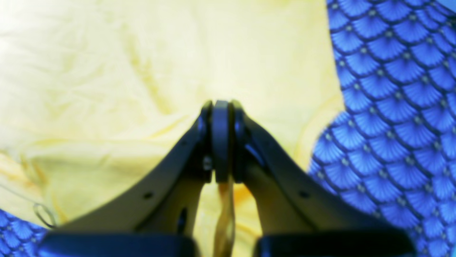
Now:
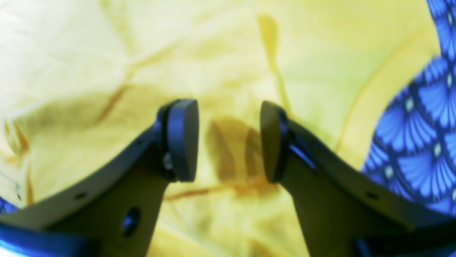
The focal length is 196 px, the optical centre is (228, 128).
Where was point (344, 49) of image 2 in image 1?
[294, 104]
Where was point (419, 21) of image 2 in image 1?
[331, 91]
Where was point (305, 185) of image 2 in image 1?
on the gripper
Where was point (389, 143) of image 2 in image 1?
[319, 158]
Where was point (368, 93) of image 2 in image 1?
[307, 130]
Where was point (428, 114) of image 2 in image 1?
[337, 142]
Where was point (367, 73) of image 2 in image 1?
[307, 118]
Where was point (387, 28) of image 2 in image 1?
[316, 94]
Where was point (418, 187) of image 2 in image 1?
[335, 183]
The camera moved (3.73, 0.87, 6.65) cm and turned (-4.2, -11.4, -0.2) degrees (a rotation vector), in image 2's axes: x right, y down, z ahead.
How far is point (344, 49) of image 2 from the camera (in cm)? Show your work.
Match in image 1: (294, 104)
Lens distortion: small
With the camera's turn undone = (294, 104) rotated by (4.2, 11.4, 0.2) degrees = (343, 87)
Parallax in y = 87 - 49 = 38 px
Pixels from centre = 87 - 128 = -41 px
Depth = (focal length * move down - pixels from centre * move ahead) / parallax = (196 * 0.87 - (-41) * 6.65) / 38 = (170.52 - (-272.65)) / 38 = 443.17 / 38 = 11.7 cm
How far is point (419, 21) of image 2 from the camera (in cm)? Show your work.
Match in image 1: (331, 91)
Lens distortion: small
With the camera's turn undone = (331, 91) rotated by (4.2, 11.4, 0.2) degrees = (390, 70)
Parallax in y = 70 - 21 = 49 px
Pixels from centre = 70 - 128 = -58 px
Depth = (focal length * move down - pixels from centre * move ahead) / parallax = (196 * 0.87 - (-58) * 6.65) / 49 = (170.52 - (-385.7)) / 49 = 556.22 / 49 = 11.4 cm
